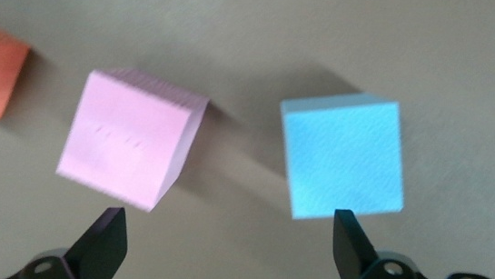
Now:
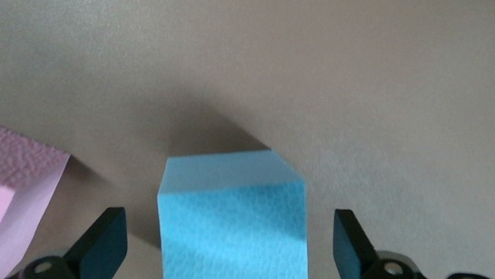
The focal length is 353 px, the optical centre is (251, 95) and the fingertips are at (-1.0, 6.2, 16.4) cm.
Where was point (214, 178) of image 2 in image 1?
[323, 107]
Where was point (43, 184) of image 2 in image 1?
[198, 115]
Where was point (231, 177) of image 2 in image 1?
[336, 106]
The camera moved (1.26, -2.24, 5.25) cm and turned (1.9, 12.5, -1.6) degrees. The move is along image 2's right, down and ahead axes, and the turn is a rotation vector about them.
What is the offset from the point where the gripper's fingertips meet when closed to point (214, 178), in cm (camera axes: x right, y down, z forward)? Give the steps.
Same point in image 1: (323, 107)
Lens distortion: small
With the camera's turn undone = (323, 107) rotated by (-1.9, -12.5, 1.6) degrees = (245, 119)
Disparity in y = 119 - 178 = -59 px
Pixels from centre = 119 - 95 = 24 px
Depth = (focal length · move down - pixels from centre · move ahead) / disparity = (353 · (-2.24) - 24 · 5.25) / (-59) = (-790.72 - 126) / (-59) = -916.72 / (-59) = 15.5 cm
Right of the camera = (x - centre x) · depth / focal length = (214 - 251) · 15.5 / 353 = -1.6 cm
Down from the camera = (y - centre y) · depth / focal length = (178 - 95) · 15.5 / 353 = 3.6 cm
Offset = (right, down, depth) - fingertips = (-1.6, 3.6, 15.5) - (-1.0, 6.2, 16.4) = (-0.6, -2.6, -0.9) cm
If I closed now, would that point be between the fingertips? no
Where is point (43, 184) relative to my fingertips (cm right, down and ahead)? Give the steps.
Same point in image 1: (198, 115)
Lens distortion: small
With the camera's turn undone = (198, 115) rotated by (-1.9, -12.5, 1.6) degrees = (114, 126)
Disparity in x = 114 - 43 = 71 px
Pixels from centre = 114 - 251 = -137 px
Depth = (focal length · move right - pixels from centre · move ahead) / disparity = (353 · 1.26 - (-137) · 5.25) / 71 = (444.78 - (-719.25)) / 71 = 1164.03 / 71 = 16.4 cm
Right of the camera = (x - centre x) · depth / focal length = (43 - 251) · 16.4 / 353 = -9.7 cm
Down from the camera = (y - centre y) · depth / focal length = (184 - 95) · 16.4 / 353 = 4.1 cm
Offset = (right, down, depth) - fingertips = (-9.7, 4.1, 16.4) - (-1.0, 6.2, 16.4) = (-8.7, -2.1, 0.0) cm
If I closed now, would that point be between the fingertips? no
